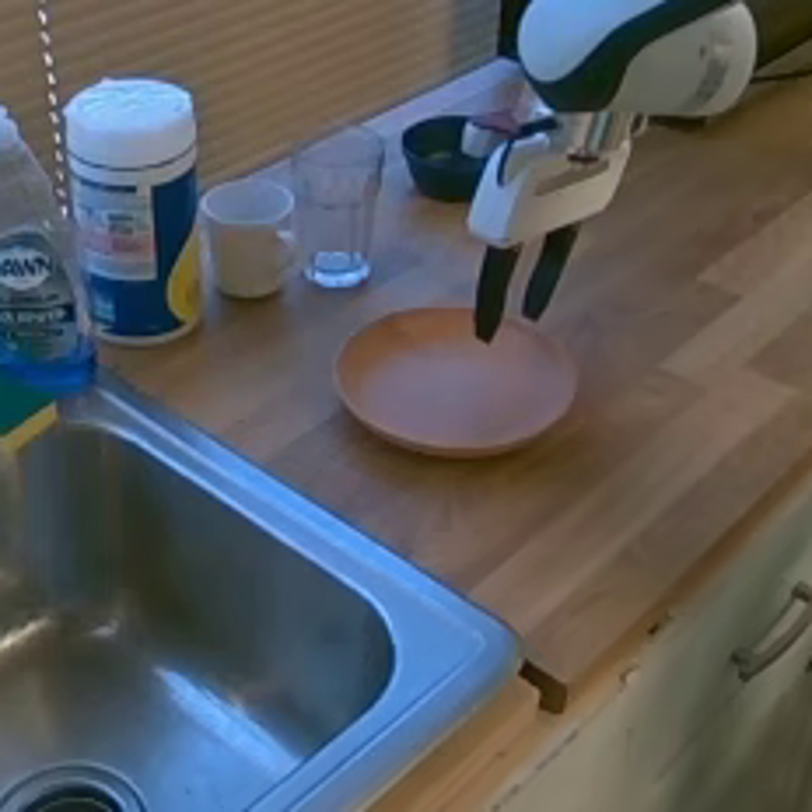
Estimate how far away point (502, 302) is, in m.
1.134
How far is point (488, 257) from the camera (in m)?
1.123
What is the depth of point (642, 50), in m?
0.919
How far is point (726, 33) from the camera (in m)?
0.974
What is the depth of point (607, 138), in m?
1.087
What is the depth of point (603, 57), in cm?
92.3
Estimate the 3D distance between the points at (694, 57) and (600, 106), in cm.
7.3
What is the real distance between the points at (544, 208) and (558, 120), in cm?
7.1
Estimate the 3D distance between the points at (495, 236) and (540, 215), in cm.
5.8
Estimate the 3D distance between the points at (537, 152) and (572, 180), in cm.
8.2
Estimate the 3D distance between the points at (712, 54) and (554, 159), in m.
0.155
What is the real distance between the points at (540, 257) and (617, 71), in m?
0.301
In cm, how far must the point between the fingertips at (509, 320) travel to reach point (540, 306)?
4.1
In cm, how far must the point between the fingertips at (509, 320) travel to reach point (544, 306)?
4.2
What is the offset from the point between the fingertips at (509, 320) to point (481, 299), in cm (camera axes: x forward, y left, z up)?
-4.9, 3.2, 1.9
